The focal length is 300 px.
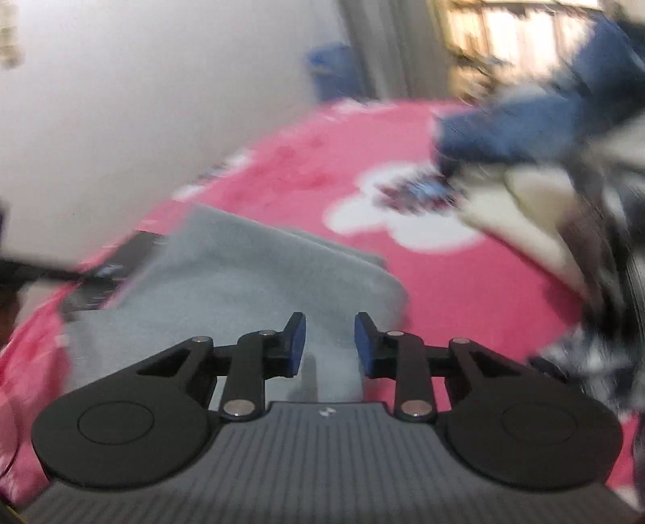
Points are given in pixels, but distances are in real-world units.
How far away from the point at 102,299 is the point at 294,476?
1.627 ft

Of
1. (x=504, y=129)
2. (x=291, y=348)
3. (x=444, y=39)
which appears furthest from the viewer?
(x=444, y=39)

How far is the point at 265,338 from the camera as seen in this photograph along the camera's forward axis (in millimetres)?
98

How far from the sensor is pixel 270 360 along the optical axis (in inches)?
3.68

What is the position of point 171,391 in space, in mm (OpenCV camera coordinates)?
(-37, 29, 60)

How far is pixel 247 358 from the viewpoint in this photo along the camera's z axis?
0.270 feet

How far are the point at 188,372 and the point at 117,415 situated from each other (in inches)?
1.02

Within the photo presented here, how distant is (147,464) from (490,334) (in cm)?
20.7

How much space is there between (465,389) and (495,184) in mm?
313

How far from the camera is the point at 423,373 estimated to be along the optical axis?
74 mm

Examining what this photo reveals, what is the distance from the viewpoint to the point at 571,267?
182 millimetres

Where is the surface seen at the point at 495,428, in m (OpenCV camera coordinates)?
(0.034, 0.033, 0.049)

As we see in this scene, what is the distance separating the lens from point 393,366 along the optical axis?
3.78 inches

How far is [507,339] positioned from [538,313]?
36 millimetres

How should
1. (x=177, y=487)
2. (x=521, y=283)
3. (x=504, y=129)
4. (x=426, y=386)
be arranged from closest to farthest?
(x=177, y=487) → (x=426, y=386) → (x=521, y=283) → (x=504, y=129)

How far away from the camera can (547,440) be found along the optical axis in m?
0.041

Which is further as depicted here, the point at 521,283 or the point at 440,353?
the point at 521,283

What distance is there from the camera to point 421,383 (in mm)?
70

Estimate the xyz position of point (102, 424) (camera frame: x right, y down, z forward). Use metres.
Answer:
(-0.049, 0.033, 0.044)

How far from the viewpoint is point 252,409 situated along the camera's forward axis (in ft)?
0.195

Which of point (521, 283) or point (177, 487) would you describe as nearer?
point (177, 487)

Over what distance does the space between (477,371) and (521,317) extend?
15.1 centimetres
